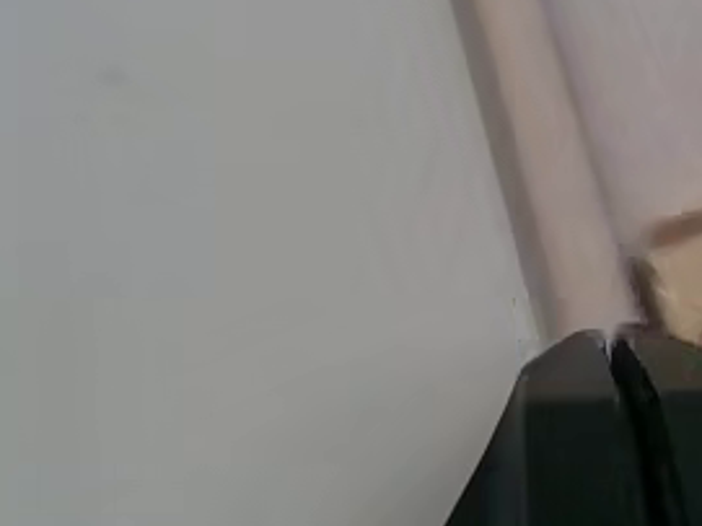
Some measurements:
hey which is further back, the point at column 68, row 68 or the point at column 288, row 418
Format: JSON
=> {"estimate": "point at column 68, row 68"}
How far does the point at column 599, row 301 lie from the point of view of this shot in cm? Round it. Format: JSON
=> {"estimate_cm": 11}
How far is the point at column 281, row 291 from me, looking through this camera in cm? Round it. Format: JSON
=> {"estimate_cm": 12}
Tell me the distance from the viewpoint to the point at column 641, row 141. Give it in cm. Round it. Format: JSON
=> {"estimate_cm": 12}
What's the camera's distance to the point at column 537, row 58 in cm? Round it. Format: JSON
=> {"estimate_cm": 12}
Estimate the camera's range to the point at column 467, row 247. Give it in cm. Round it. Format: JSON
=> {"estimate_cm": 12}
